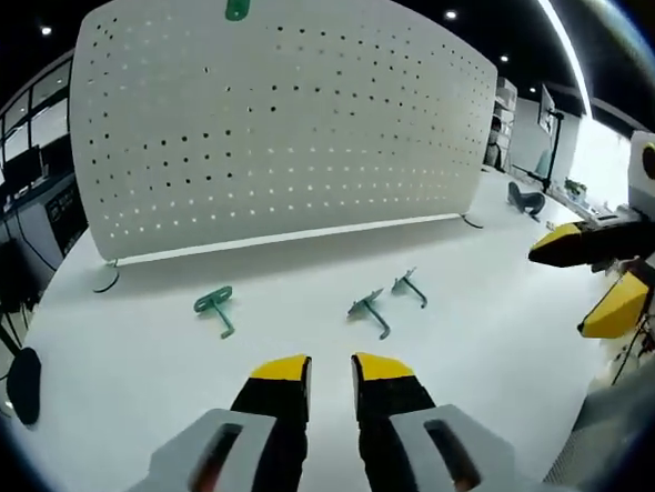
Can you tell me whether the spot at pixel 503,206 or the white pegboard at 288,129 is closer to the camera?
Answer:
white pegboard at 288,129
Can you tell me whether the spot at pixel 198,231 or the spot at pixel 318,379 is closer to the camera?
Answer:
spot at pixel 318,379
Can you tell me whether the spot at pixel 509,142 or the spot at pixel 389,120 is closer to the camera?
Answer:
spot at pixel 389,120
